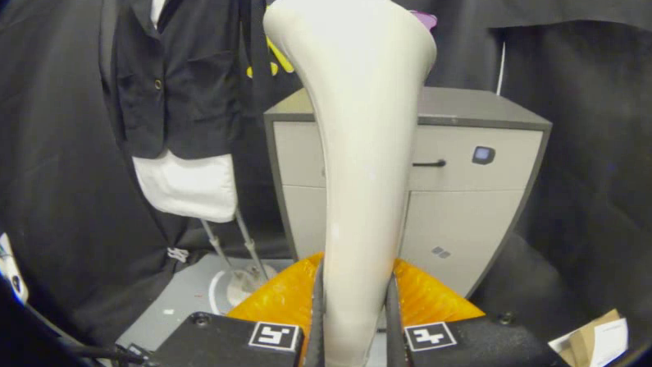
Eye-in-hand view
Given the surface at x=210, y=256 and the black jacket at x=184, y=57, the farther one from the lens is the surface at x=210, y=256.
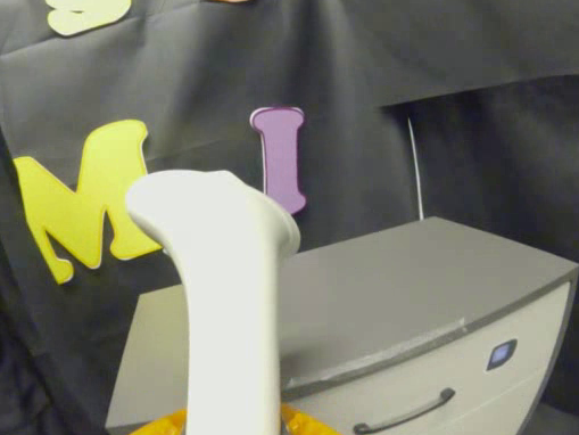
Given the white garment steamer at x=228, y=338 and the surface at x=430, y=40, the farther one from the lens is the surface at x=430, y=40.
